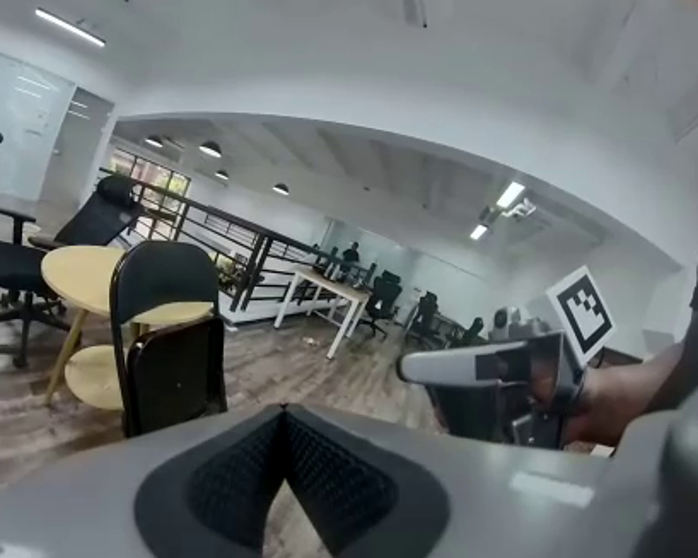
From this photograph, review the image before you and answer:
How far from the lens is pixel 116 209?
1.071 m

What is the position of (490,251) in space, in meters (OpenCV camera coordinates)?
(3.281, -0.616, 5.858)

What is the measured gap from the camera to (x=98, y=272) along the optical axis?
1.902 ft

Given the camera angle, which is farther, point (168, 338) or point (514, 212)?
point (514, 212)

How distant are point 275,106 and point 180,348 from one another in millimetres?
2628

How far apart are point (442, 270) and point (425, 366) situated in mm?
6272

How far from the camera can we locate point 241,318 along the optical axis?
241.1 cm

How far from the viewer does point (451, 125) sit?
6.200 feet

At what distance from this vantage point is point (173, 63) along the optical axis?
9.265 ft

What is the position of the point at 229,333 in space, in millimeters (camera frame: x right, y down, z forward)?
(-1074, 510, 2142)

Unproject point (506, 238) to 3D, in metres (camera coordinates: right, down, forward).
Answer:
(3.605, -0.910, 5.705)

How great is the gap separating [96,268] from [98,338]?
3.482ft

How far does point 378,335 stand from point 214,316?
428.8cm

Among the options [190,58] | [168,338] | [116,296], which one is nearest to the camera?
[116,296]

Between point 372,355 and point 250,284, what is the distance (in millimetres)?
1988

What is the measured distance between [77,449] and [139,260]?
87.1 cm

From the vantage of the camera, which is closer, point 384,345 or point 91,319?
point 91,319

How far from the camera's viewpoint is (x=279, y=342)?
250.7 centimetres

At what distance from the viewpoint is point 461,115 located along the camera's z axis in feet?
6.128

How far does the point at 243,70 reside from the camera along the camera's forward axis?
2434 mm

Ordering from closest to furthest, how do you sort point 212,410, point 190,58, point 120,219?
point 212,410 → point 120,219 → point 190,58

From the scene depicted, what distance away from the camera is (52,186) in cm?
245.5

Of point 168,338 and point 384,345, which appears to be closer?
point 168,338
